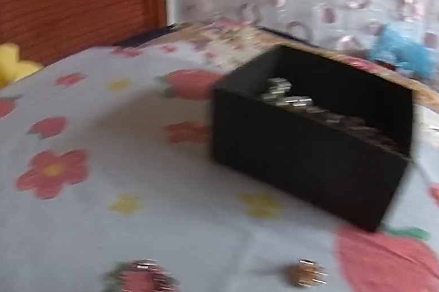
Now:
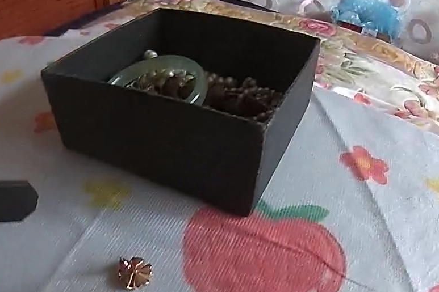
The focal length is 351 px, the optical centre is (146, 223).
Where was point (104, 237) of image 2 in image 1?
[273, 241]
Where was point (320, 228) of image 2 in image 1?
[425, 245]
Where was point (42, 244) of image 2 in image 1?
[214, 244]
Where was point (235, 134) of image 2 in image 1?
[390, 165]
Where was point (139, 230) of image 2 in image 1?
[300, 238]
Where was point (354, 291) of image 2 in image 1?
out of view
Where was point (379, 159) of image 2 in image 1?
out of view
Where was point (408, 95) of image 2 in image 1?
out of view
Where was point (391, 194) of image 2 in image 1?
out of view
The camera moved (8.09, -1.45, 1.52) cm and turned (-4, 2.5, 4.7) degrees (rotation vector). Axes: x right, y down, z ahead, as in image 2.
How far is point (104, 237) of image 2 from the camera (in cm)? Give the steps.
Match in image 1: (273, 241)
Lens distortion: too large to triangulate
Depth by eye ≈ 17.1 cm
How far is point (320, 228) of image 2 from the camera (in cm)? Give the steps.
Match in image 1: (425, 245)
Lens distortion: too large to triangulate
Depth by eye ≈ 16.2 cm
